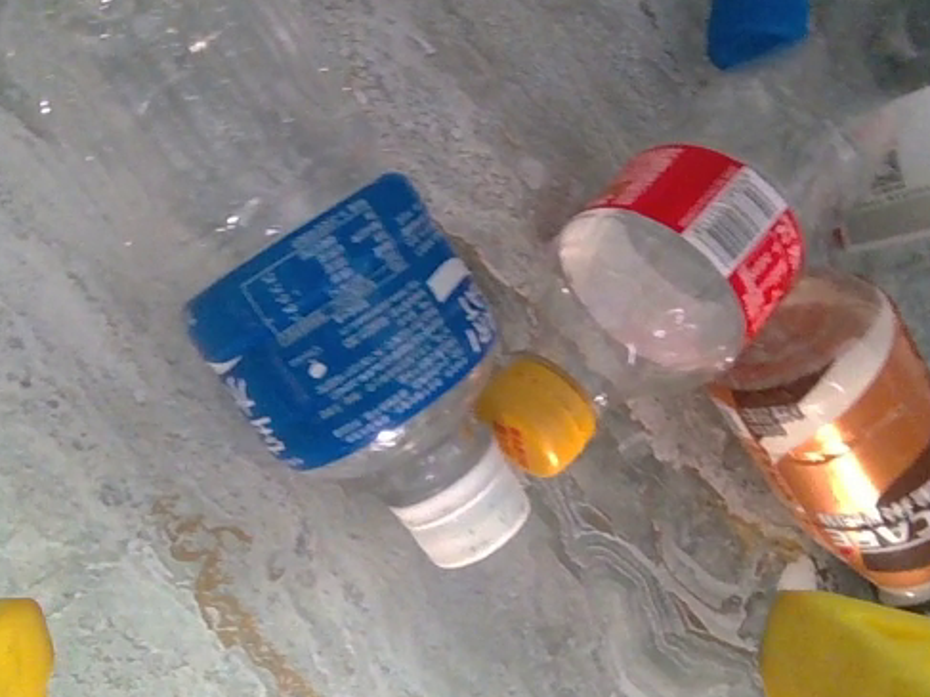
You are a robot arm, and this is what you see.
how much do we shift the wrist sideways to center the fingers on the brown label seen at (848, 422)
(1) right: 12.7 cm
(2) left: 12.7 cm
(1)
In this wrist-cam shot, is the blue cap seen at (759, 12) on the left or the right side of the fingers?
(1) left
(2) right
(2)
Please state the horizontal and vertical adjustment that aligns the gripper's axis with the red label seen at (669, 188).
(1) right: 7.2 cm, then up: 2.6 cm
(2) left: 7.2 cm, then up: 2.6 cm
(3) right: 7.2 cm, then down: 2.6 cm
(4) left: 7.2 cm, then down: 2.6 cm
(1)
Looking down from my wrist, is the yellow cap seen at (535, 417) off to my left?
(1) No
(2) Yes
(1)
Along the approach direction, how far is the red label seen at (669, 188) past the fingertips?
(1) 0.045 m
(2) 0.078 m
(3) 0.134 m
(3)
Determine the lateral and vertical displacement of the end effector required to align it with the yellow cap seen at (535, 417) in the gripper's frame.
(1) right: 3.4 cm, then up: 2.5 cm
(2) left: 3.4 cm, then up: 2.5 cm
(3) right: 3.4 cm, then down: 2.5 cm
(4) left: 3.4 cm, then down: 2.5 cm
(3)
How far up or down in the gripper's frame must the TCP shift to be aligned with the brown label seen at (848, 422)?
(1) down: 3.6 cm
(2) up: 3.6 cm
(1)
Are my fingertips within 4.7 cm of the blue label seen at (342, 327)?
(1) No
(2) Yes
(1)
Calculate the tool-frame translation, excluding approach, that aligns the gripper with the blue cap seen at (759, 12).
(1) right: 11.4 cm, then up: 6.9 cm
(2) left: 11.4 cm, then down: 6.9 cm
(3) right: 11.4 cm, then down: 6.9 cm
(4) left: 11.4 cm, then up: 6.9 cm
(1)
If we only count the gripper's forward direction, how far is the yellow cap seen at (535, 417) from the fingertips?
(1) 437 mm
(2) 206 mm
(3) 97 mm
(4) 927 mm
(3)
